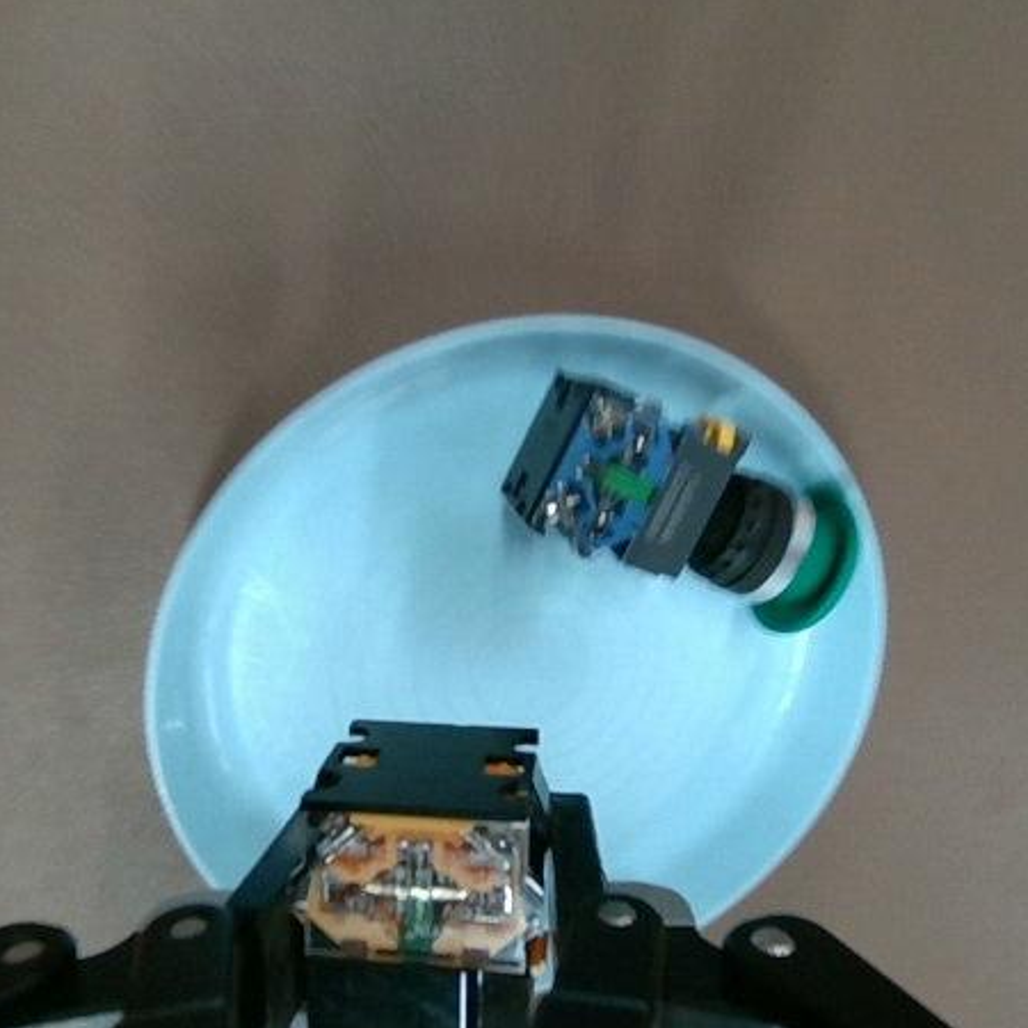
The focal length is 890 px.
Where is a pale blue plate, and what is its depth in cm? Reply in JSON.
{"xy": [359, 579], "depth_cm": 21.4}
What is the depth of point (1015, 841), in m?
0.29
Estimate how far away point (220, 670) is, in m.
0.21
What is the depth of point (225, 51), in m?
0.18
